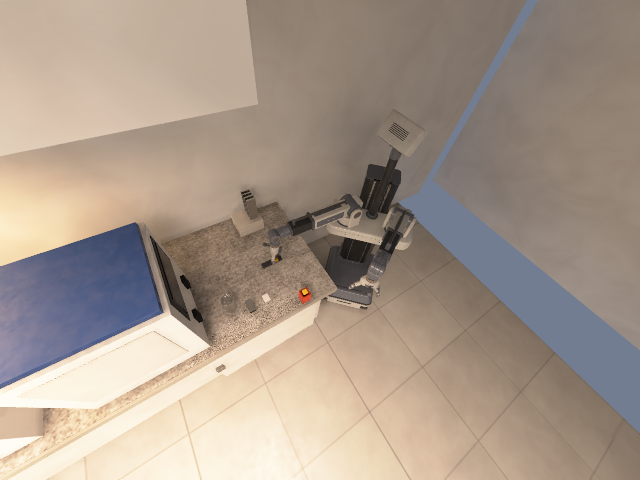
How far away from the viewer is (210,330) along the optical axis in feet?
4.462

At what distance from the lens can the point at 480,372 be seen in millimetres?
2150

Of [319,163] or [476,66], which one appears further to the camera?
[476,66]

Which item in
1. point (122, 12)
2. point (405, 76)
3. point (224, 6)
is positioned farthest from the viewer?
point (405, 76)

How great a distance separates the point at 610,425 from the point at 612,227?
1670 millimetres

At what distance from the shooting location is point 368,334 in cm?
225.6

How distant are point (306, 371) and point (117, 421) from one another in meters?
1.241

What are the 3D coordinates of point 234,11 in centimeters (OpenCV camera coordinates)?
(-17.8, -47.6, 50.8)

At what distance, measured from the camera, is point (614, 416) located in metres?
2.042

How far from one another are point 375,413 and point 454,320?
1165 mm

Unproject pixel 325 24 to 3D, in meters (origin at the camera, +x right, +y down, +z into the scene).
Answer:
(0.027, -1.066, 1.208)

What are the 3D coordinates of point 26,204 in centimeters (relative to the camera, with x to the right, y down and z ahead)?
(-130.3, -15.8, 108.4)

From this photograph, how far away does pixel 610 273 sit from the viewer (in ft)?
7.708

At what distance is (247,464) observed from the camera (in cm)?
168.0

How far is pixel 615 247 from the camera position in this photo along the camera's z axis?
7.376ft

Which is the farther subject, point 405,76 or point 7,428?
point 405,76

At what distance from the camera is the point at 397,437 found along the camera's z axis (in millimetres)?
1836

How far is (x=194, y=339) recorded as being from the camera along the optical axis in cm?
114.4

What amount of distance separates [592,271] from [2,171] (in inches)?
169.67

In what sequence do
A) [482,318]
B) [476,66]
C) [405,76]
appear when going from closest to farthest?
[405,76] < [476,66] < [482,318]

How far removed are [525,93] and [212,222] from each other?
3.101 m

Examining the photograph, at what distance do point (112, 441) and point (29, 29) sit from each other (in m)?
2.370

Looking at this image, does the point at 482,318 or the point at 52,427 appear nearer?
the point at 52,427
